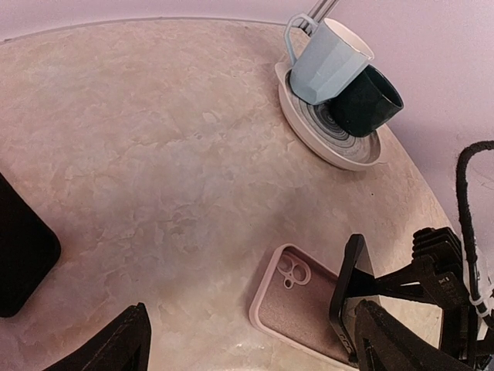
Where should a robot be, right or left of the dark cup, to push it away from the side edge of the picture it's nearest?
right
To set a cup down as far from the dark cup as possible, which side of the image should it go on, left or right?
left
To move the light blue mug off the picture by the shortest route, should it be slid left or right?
right
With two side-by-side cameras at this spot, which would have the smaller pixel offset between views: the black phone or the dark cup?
the dark cup
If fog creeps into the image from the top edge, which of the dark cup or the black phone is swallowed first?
the dark cup
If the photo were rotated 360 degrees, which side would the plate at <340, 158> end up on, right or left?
right
